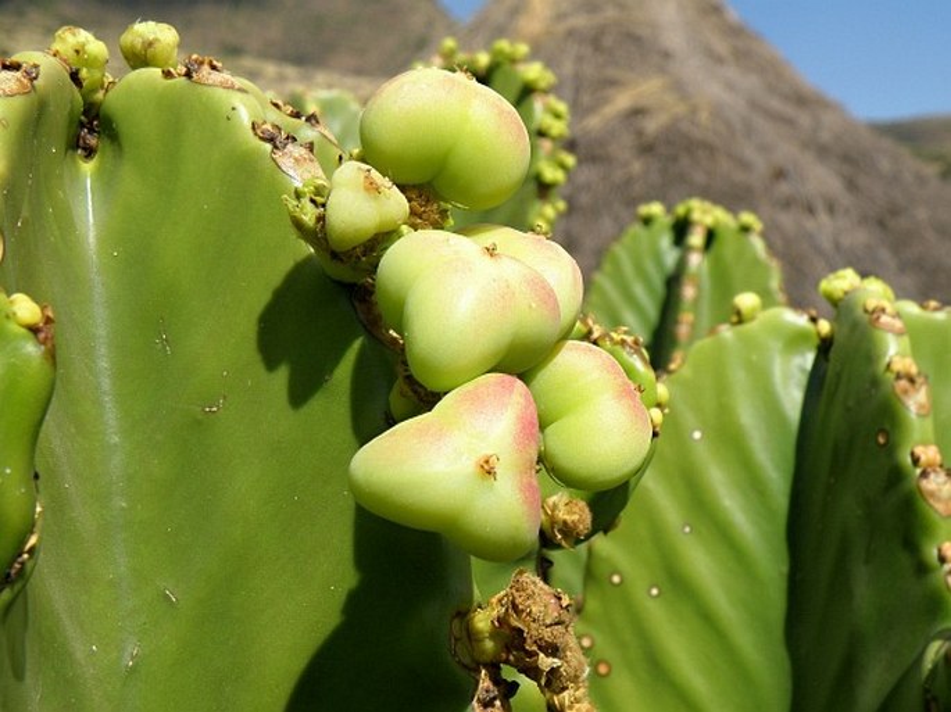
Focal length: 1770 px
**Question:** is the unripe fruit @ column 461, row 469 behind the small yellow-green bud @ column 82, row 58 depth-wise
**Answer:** No.

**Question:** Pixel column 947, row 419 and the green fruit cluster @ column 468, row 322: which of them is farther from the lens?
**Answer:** pixel column 947, row 419

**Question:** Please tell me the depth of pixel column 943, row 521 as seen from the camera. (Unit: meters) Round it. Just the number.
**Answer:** 0.27

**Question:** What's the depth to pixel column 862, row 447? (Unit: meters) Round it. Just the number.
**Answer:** 0.30

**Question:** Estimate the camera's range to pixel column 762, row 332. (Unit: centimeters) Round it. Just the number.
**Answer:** 34

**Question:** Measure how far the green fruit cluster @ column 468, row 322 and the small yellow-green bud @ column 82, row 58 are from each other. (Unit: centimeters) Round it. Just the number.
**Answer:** 9

